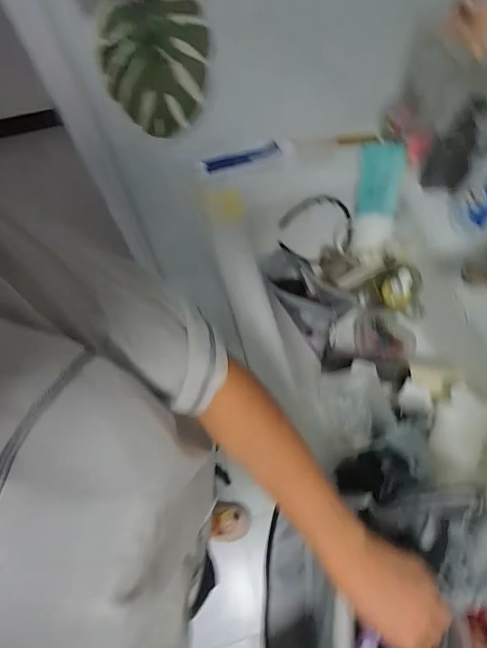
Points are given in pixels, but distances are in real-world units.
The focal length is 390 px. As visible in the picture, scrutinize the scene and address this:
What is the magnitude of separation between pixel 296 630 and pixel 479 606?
0.211 m

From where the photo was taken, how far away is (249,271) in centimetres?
81.5

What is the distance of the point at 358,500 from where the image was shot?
0.439 meters

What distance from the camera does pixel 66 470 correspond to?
0.213 m

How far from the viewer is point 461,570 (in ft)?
1.166

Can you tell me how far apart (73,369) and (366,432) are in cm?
51.2

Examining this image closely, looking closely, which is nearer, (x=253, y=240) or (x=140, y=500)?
(x=140, y=500)

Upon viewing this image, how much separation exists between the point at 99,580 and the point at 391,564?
0.256 metres

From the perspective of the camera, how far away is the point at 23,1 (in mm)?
546

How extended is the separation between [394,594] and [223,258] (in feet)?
2.046

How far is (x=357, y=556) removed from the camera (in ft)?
1.135

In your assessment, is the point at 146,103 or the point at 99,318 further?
the point at 146,103

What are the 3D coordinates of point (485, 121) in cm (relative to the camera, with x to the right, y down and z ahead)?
(36.8, -30.8, 59.2)

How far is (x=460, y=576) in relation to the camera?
1.164 ft

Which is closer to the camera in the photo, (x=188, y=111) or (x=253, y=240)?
(x=188, y=111)

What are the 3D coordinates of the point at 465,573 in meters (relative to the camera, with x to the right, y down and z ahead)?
(0.200, 0.225, 0.351)

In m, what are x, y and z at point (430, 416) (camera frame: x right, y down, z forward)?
(0.292, 0.145, 0.610)

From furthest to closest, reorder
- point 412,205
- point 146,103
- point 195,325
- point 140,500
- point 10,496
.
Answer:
1. point 412,205
2. point 146,103
3. point 195,325
4. point 140,500
5. point 10,496

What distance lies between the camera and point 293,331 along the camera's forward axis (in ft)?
2.716

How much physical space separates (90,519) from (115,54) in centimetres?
60.0

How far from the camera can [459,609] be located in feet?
1.147

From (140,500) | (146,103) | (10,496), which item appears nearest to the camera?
(10,496)

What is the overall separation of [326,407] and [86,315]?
19.45 inches
